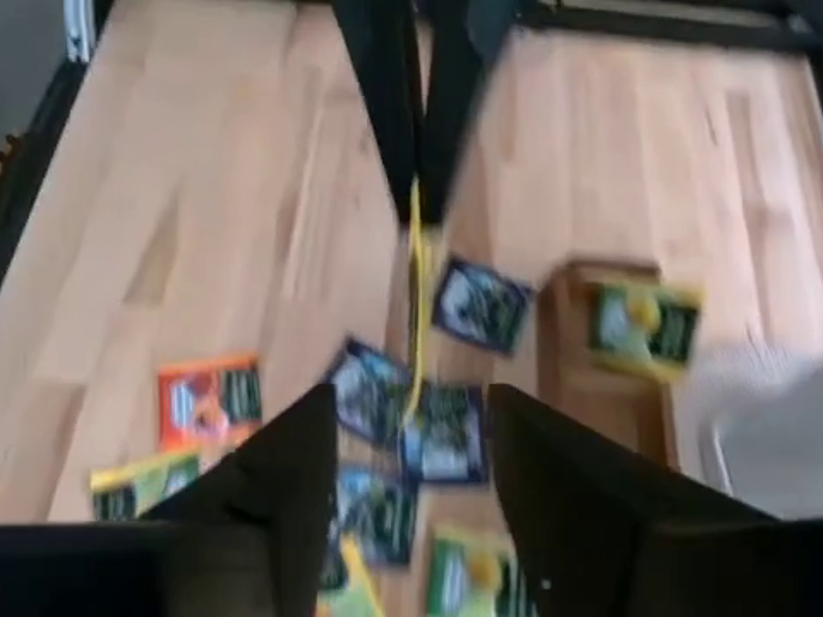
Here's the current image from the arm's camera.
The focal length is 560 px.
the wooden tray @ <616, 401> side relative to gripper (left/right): Right.
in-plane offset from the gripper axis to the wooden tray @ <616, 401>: 7 inches to the right and 6 inches down.
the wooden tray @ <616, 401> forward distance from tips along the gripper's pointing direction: 11 inches.
